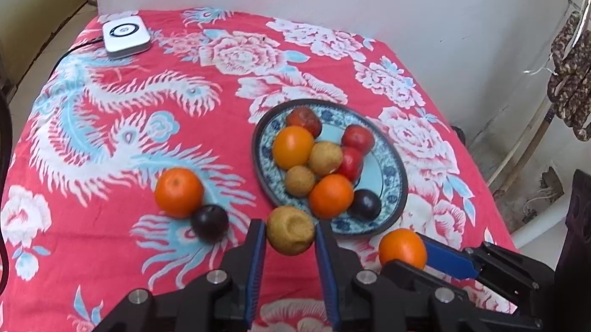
Q: Is the dark purple plum's width under 1.1 cm?
A: no
Q: how far away is the loose orange tangerine near [179, 192] from the dark purple plum near [210, 222]
Report lengths in centimeters.
A: roughly 2.7 cm
Q: Say which is nearer to the lens: the blue-and-white patterned ceramic plate or the loose orange tangerine.
A: the loose orange tangerine
Q: How far off is the red cloth near [100, 168] from the blue-and-white patterned ceramic plate near [388, 164]? Report lengths in centimeters.
A: roughly 26.4 cm
